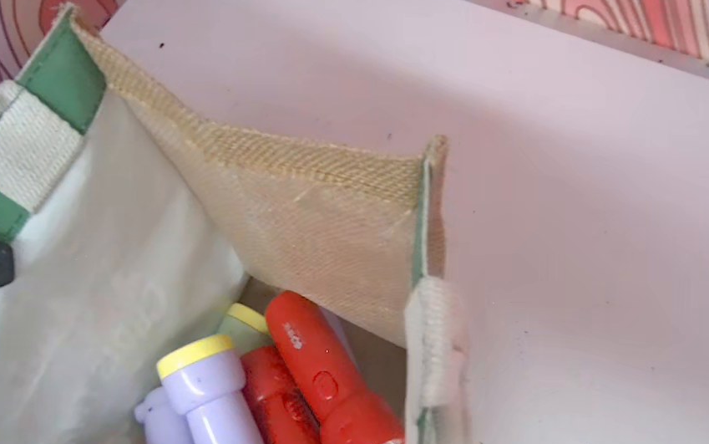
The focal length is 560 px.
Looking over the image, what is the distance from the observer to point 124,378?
332 mm

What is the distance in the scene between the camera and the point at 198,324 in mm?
379

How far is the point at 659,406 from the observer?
366 mm

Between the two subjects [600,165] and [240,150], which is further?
[600,165]

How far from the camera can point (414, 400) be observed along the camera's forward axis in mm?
179

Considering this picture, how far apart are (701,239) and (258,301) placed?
13.59 inches

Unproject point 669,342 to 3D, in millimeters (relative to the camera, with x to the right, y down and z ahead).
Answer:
(228, 82, 388)

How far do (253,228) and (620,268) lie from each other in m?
0.281

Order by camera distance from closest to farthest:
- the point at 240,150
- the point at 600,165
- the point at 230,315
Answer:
the point at 240,150 → the point at 230,315 → the point at 600,165

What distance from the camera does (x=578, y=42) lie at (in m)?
0.537

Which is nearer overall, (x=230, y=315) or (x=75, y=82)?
(x=75, y=82)

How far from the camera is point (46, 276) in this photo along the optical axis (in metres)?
0.273

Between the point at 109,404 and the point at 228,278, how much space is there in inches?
4.27

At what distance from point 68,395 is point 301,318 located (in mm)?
134

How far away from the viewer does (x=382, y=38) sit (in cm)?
57.2

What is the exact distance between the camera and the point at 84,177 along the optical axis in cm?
27.8

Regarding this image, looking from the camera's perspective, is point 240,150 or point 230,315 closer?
point 240,150

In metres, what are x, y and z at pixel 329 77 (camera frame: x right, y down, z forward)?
(-0.023, -0.123, 0.558)

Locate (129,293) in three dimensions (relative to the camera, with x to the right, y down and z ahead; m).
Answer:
(-0.126, 0.040, 0.322)

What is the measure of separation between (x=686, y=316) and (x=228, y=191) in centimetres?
33.3

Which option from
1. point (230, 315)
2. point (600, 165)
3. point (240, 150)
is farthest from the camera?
point (600, 165)

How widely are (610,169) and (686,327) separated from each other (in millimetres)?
136

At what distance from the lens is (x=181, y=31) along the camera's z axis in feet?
2.017
